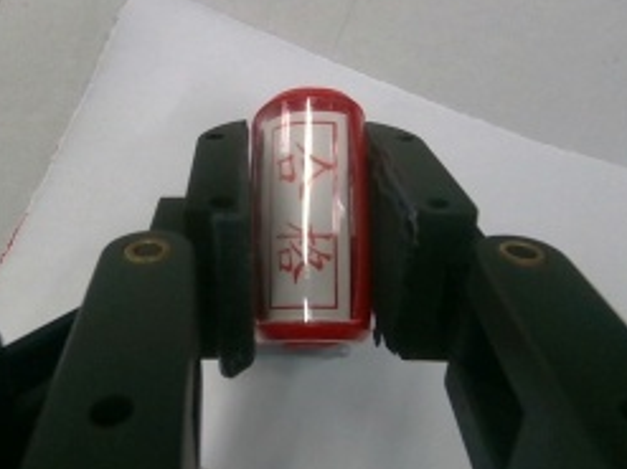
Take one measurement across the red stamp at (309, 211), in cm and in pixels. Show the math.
Physical size ≈ 4.8 cm
Opposite edges: (306, 87), (314, 343)
Size in pixels = √((314 - 306)² + (343 - 87)²) = 256 px
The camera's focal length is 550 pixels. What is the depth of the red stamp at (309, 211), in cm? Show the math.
Distance from the camera = focal length × physical size / size in pixels = 550 × 4.8 / 256 = 10.3 cm
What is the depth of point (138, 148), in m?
0.141
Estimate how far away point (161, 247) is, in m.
0.080
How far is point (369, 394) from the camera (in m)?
0.129
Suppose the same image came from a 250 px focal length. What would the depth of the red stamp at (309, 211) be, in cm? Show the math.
Distance from the camera = focal length × physical size / size in pixels = 250 × 4.8 / 256 = 4.7 cm
